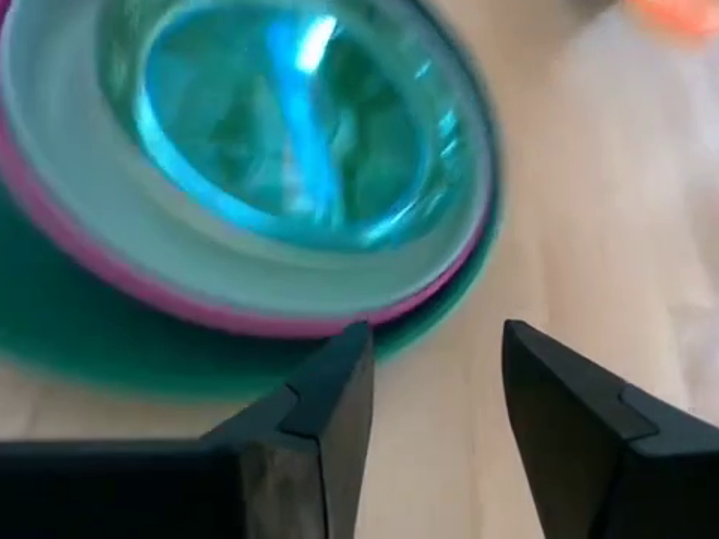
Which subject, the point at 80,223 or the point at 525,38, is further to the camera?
the point at 525,38

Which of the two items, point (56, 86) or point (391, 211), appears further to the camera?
point (391, 211)

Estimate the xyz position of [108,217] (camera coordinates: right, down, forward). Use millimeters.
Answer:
(-74, -15, 149)

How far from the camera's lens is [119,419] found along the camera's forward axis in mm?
170

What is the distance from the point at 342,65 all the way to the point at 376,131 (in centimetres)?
3.5

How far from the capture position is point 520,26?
0.37 m

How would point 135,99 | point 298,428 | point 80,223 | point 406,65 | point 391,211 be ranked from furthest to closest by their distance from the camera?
1. point 406,65
2. point 391,211
3. point 135,99
4. point 80,223
5. point 298,428

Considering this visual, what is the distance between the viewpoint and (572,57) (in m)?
0.38

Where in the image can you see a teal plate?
[294,128]

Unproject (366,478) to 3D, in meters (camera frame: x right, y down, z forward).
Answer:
(0.003, 0.081, 0.188)

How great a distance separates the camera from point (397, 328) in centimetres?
17.8

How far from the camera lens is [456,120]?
22.8 centimetres

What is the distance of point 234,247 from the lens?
0.519 ft

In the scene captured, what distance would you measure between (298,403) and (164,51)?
17.4 centimetres

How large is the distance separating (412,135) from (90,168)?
5.17 inches

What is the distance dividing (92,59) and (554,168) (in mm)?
257

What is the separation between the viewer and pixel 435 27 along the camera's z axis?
242 millimetres

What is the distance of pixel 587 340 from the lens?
0.26 metres
